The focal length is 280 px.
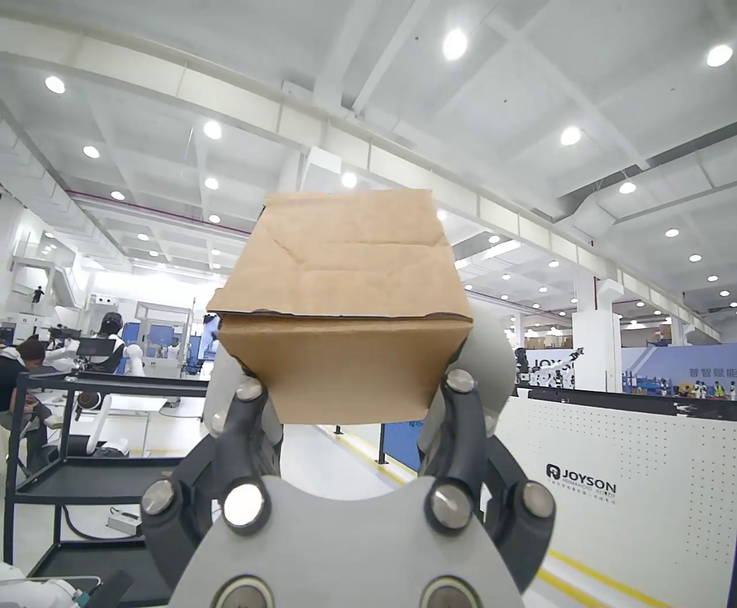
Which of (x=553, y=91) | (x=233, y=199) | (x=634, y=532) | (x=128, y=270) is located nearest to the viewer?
(x=634, y=532)

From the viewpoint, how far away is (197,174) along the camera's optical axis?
4703mm

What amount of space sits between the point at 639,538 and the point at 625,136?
5252 millimetres

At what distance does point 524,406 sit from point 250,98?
4.47 m

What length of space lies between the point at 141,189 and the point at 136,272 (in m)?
2.10

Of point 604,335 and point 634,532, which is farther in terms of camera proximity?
point 604,335

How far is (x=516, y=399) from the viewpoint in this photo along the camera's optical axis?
2027 millimetres

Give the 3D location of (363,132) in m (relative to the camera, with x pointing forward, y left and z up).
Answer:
(3.891, -0.085, 2.490)

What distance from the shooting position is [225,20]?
3.11 metres

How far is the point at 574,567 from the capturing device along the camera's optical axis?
158.1cm

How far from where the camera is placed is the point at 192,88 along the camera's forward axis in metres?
3.19

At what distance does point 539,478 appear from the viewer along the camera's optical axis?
5.932ft

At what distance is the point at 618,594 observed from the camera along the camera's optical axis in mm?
1356

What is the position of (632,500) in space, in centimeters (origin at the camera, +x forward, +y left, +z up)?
(133.3, -142.5, -97.8)

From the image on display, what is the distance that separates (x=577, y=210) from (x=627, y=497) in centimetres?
582.0

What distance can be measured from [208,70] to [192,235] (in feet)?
11.83

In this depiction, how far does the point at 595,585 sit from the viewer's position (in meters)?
1.47

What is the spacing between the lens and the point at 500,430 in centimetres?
210.8

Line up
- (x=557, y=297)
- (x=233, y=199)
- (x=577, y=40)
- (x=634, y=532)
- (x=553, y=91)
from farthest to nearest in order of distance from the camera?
(x=557, y=297) > (x=233, y=199) > (x=553, y=91) > (x=577, y=40) > (x=634, y=532)

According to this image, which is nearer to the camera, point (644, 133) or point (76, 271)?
point (644, 133)

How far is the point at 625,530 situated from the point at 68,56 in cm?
624.5

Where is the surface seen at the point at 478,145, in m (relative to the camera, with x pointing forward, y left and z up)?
(4.437, -1.997, 2.662)

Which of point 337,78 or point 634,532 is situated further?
point 337,78
